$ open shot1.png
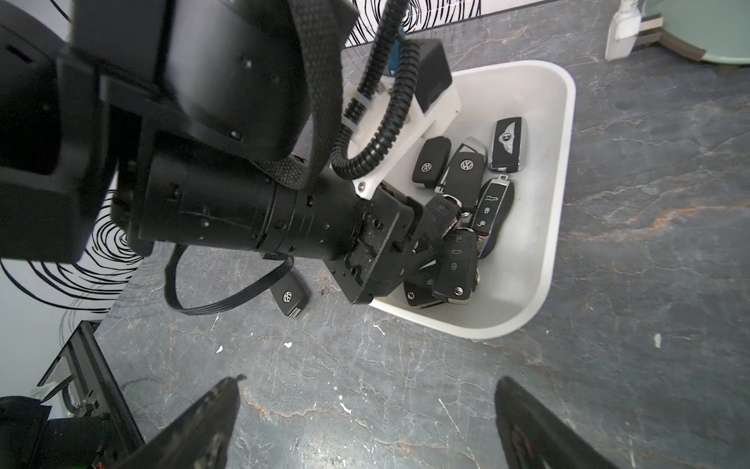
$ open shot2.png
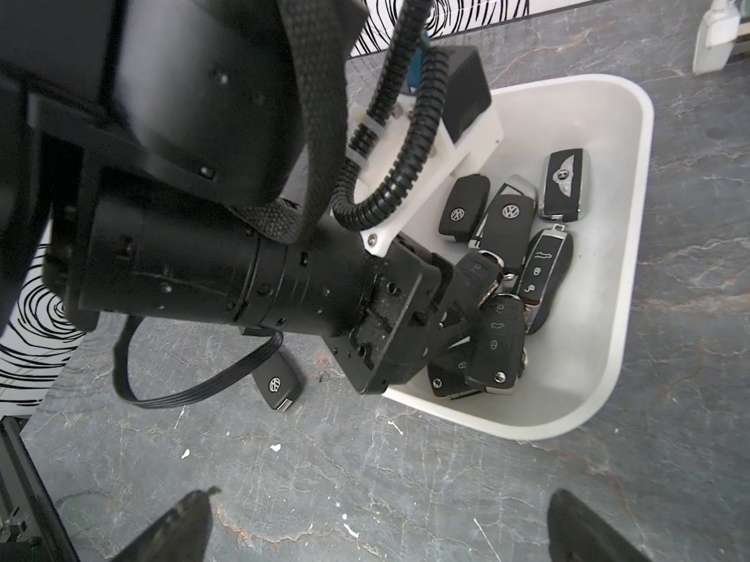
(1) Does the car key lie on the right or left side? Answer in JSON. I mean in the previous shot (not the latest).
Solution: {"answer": "right"}
